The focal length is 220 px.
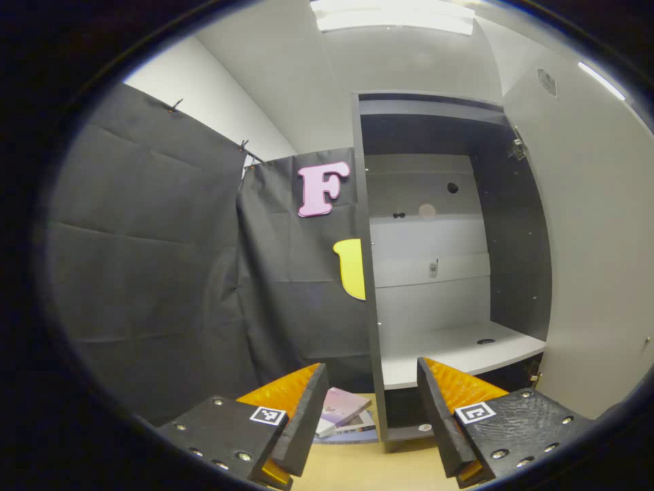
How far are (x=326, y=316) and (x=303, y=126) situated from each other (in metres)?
2.40

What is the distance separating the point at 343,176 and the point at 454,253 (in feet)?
2.41

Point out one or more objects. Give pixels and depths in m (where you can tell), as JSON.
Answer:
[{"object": "grey cabinet", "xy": [432, 239], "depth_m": 0.582}, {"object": "door", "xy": [603, 259]}, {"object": "wooden table", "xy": [364, 470]}]

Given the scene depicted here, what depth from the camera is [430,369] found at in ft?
0.34

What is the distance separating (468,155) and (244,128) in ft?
5.96

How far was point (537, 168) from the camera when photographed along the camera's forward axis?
0.26m

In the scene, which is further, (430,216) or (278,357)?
(278,357)

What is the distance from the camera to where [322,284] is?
0.95m

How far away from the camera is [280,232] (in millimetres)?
1054

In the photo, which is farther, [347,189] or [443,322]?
[347,189]

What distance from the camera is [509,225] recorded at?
418mm

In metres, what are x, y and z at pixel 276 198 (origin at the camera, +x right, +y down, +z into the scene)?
(-0.274, -0.277, 1.111)

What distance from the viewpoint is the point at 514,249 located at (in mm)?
401

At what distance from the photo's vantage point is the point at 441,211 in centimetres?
58.7

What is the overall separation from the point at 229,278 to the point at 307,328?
1.456ft

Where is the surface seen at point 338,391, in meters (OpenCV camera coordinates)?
(0.013, 0.598, 0.629)

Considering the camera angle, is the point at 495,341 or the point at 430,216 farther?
the point at 430,216

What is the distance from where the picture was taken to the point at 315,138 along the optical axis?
2.53 meters
